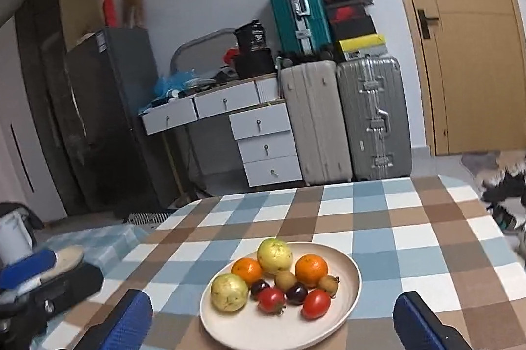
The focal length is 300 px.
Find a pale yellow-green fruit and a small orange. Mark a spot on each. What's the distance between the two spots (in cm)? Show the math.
Pale yellow-green fruit: at (230, 290), depth ≈ 36.3 cm
Small orange: at (311, 268), depth ≈ 38.2 cm
Offset across the image ≈ 10.7 cm
Depth offset = 38.2 - 36.3 = 1.9 cm
Straight-line distance = √(offset across the image² + depth offset²) = √(10.7² + 1.9²) = 10.9 cm
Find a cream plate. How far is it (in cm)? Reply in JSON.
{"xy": [252, 332], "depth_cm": 34.2}
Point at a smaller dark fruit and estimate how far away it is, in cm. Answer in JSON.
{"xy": [295, 294], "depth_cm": 36.4}
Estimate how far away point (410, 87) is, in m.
2.129
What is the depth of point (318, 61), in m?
1.569
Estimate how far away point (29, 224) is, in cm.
148.5
